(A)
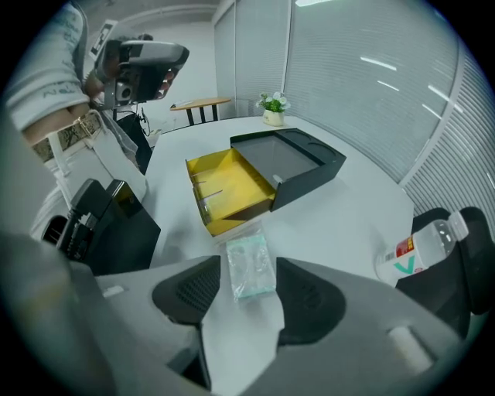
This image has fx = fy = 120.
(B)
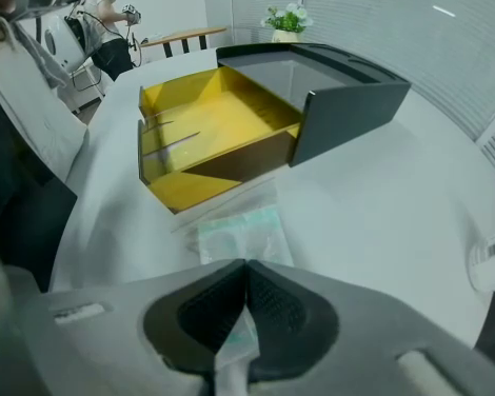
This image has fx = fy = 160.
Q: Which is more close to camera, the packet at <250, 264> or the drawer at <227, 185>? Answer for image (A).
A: the packet
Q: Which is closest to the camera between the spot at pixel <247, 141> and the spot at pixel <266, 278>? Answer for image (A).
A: the spot at pixel <266, 278>
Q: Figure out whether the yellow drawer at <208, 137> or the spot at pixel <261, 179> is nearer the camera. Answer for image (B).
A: the spot at pixel <261, 179>
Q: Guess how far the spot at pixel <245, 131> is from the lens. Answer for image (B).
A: 183mm
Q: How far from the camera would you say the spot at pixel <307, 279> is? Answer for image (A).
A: 63mm
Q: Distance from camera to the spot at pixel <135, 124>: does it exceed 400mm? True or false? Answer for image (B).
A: false
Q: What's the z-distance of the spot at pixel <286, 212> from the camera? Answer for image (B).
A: 136mm
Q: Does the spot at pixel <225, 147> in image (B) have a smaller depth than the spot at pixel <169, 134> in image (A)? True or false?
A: true
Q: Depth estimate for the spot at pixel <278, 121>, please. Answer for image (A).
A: 572mm
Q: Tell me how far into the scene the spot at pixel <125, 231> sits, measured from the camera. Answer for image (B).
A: 127mm
